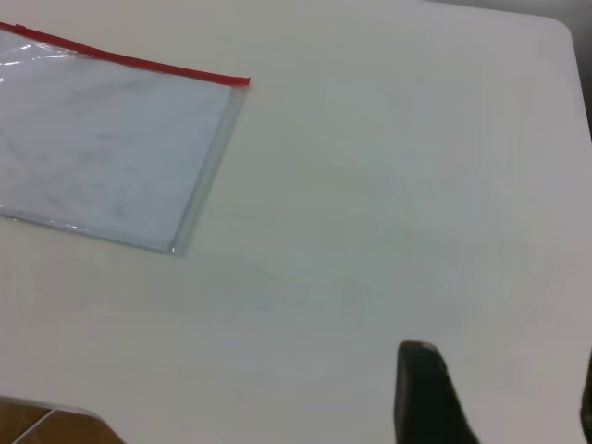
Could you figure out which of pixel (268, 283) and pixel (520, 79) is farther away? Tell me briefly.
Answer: It would be pixel (520, 79).
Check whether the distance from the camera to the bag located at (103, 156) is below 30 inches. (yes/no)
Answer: yes
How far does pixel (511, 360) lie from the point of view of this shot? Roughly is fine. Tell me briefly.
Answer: About 19 inches from the camera.
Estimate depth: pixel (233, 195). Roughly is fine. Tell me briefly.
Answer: 22 inches from the camera.
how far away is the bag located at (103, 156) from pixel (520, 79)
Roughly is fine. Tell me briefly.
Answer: It comes to 19 inches.
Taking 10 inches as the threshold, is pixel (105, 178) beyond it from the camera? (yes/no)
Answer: yes
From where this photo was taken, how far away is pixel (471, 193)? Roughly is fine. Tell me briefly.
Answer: Depth: 23 inches.
